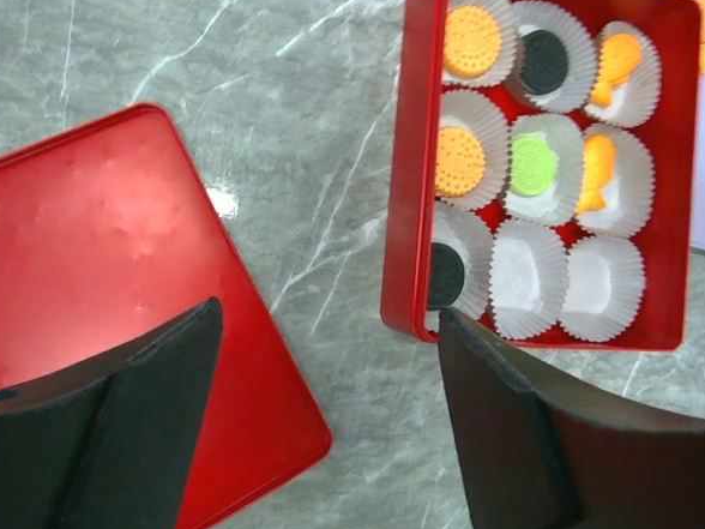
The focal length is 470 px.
**Question:** Checking: how far is the box near column 407, row 184 from my camera right now?
**Answer:** 11.7 inches

**Question:** Checking: how far is the point at column 428, row 198 from my camera right now?
**Answer:** 10.7 inches

**Question:** Checking: how far is the point at column 350, row 5 from my camera right now?
**Answer:** 12.5 inches

**Question:** Checking: how far is the point at column 404, row 452 from my camera right now?
**Answer:** 13.0 inches

**Question:** Checking: how far is the point at column 528, row 269 from my camera right now?
**Answer:** 14.0 inches

**Question:** Checking: how far is the point at column 609, row 5 from my camera right now?
**Answer:** 13.2 inches

**Question:** How much is the distance from the point at column 609, row 5 to the box near column 407, row 184?
**Answer:** 8.1 inches

